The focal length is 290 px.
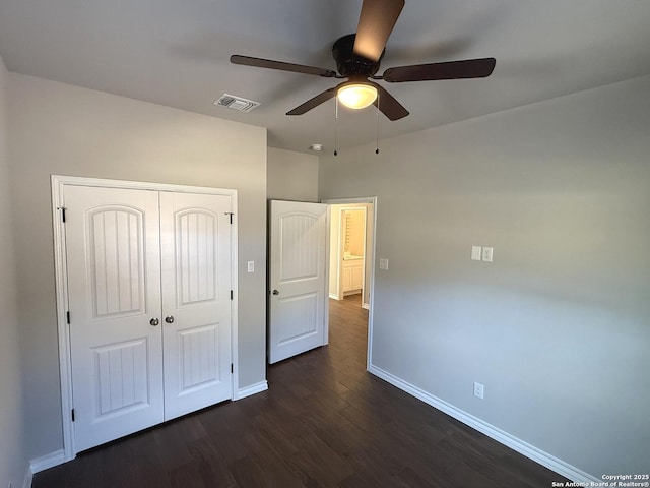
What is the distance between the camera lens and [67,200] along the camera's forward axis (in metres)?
2.03

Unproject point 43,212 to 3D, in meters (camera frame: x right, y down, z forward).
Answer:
(-1.89, -0.21, 1.96)

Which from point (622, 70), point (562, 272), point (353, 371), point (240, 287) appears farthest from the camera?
point (353, 371)

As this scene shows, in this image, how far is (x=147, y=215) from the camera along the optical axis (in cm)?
232

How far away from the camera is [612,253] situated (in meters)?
1.89

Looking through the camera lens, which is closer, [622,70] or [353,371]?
[622,70]

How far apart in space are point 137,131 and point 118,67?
0.56 meters

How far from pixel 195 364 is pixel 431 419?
219cm

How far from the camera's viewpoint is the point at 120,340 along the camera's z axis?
2277mm

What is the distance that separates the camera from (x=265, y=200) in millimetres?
2965

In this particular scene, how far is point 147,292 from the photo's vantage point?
2359mm

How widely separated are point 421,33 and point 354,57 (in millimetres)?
387

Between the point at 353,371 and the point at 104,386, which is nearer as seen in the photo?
the point at 104,386

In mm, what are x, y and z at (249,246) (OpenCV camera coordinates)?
(-747, 25, 2893)

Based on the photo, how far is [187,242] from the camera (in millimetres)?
2525

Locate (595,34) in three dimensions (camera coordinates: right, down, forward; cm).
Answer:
(129, -100, 140)

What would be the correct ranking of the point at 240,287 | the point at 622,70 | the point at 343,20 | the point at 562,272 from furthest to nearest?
the point at 240,287 → the point at 562,272 → the point at 622,70 → the point at 343,20

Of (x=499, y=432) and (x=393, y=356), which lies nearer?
(x=499, y=432)

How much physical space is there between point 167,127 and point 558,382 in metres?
3.57

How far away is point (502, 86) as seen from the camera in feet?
6.41

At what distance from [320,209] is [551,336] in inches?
106

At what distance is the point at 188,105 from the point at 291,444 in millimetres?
2826

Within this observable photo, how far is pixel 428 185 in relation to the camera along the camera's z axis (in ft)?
9.43
